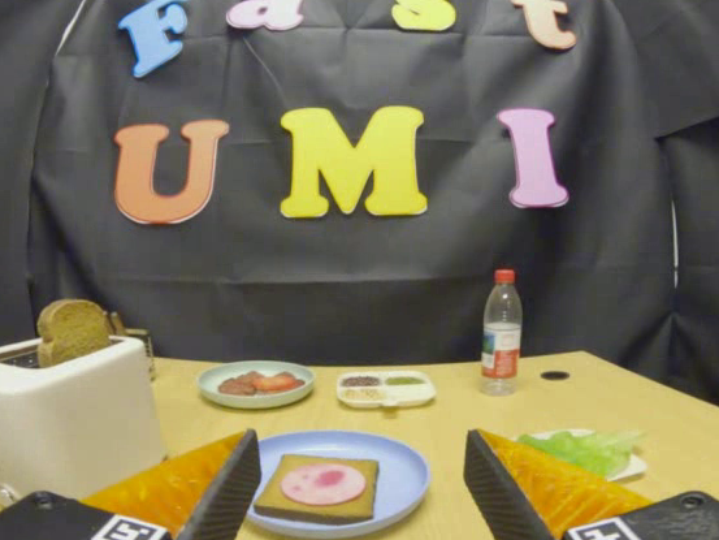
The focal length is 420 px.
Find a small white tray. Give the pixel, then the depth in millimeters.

column 629, row 469, 311 millimeters

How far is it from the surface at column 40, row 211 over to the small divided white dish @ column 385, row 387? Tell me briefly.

approx 1008 millimeters

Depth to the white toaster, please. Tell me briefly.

Its depth is about 225 millimeters.

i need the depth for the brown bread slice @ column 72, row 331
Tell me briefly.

301 millimeters, roughly.

